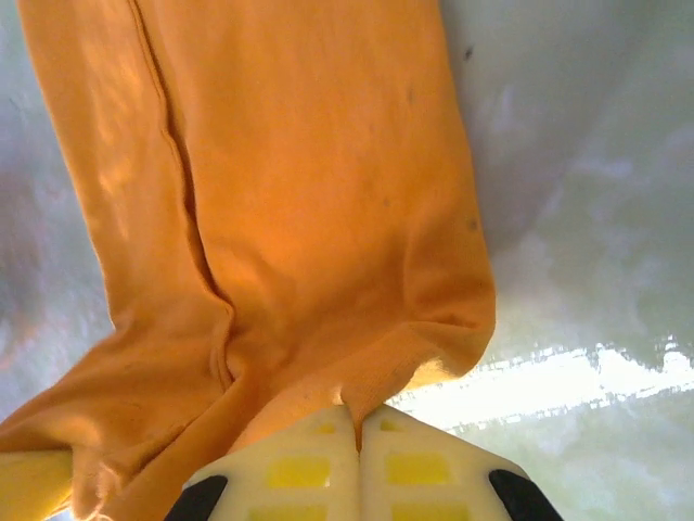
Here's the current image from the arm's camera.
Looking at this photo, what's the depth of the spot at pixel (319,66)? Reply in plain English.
Looking through the camera, the spot at pixel (319,66) is about 15.7cm away.

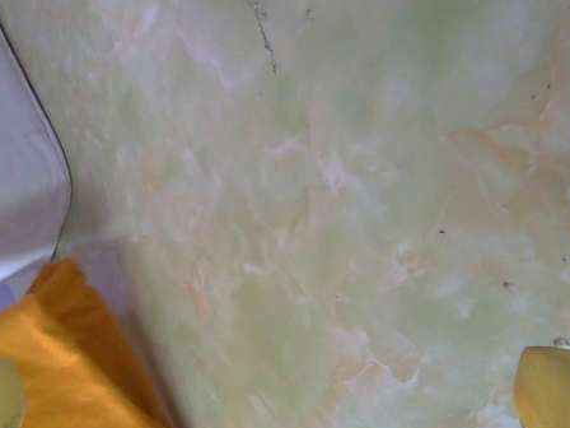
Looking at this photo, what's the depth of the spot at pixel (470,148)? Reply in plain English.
Looking through the camera, the spot at pixel (470,148) is about 13.6cm away.

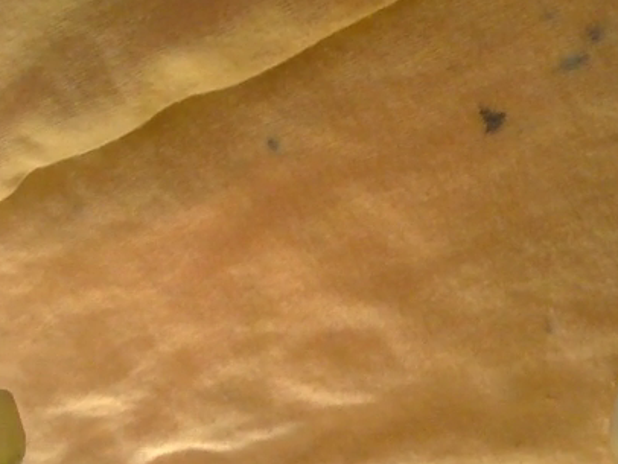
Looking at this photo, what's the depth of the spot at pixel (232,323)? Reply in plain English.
Looking through the camera, the spot at pixel (232,323) is about 12.0cm away.

